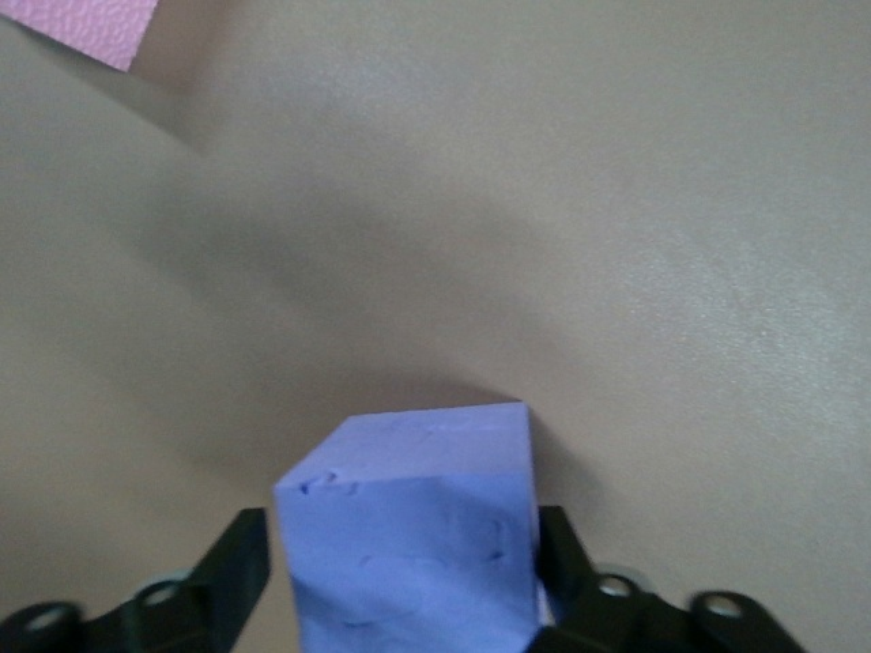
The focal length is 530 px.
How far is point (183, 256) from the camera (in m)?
0.183
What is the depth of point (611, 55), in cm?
15.4
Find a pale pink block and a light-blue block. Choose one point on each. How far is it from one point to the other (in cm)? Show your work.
Pale pink block: pixel (104, 27), depth ≈ 16.7 cm
Light-blue block: pixel (410, 524), depth ≈ 11.7 cm
Gap across the image ≈ 17.2 cm
Depth gap = 16.7 - 11.7 = 5.0 cm
Total distance = sqrt(gap across the image^2 + depth gap^2) = sqrt(17.2^2 + 5.0^2) = 17.9 cm
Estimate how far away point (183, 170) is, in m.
0.178
